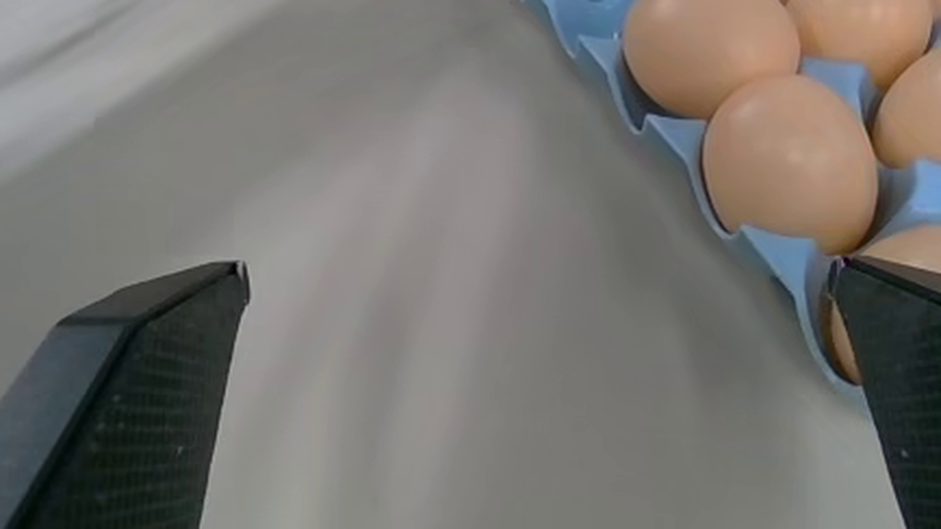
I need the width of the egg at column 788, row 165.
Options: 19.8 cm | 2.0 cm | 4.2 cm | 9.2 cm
4.2 cm
